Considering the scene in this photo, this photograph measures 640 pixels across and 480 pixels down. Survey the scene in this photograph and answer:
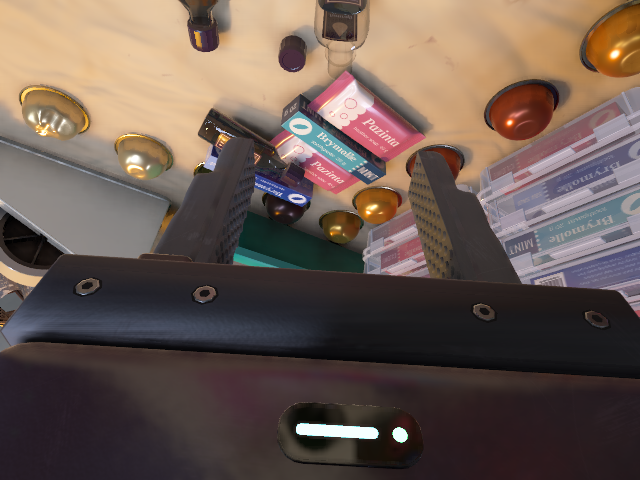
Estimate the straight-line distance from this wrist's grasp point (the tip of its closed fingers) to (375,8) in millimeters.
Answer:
172

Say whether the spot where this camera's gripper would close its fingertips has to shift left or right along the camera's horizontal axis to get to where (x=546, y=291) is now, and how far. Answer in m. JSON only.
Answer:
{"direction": "right", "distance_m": 0.039}

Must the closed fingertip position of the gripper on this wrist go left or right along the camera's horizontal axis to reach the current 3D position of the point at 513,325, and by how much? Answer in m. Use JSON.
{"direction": "right", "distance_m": 0.029}

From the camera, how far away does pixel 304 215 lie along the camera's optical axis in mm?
500

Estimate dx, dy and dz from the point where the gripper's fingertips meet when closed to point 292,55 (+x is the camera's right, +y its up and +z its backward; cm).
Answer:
(-2.5, 10.3, -12.7)

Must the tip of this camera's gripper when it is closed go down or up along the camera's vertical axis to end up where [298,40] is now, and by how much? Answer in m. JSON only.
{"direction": "up", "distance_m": 0.114}

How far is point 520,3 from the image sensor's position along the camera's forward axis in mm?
265

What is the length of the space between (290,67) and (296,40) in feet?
0.06

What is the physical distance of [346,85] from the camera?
31.6 centimetres

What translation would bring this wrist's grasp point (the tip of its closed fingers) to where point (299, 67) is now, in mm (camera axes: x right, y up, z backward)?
(-21, 97, -135)

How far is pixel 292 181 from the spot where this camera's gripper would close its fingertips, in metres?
0.22

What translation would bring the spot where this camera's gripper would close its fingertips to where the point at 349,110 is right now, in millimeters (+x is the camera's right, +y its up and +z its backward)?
(19, 76, -167)

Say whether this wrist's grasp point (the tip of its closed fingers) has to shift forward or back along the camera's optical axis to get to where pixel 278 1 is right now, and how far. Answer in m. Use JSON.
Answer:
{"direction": "forward", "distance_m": 0.110}

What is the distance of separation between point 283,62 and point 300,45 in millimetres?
17

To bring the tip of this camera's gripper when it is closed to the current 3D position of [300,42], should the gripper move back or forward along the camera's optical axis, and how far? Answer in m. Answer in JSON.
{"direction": "forward", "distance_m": 0.128}

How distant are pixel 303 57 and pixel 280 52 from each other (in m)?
0.02

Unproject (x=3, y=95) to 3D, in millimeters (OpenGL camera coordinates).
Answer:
(-278, 127, -355)

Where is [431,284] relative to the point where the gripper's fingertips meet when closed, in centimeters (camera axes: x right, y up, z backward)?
(1.6, -3.8, 8.3)

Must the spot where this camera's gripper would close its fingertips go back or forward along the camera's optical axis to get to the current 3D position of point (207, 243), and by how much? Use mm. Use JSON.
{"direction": "back", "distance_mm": 57}

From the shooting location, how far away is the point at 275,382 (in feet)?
0.19
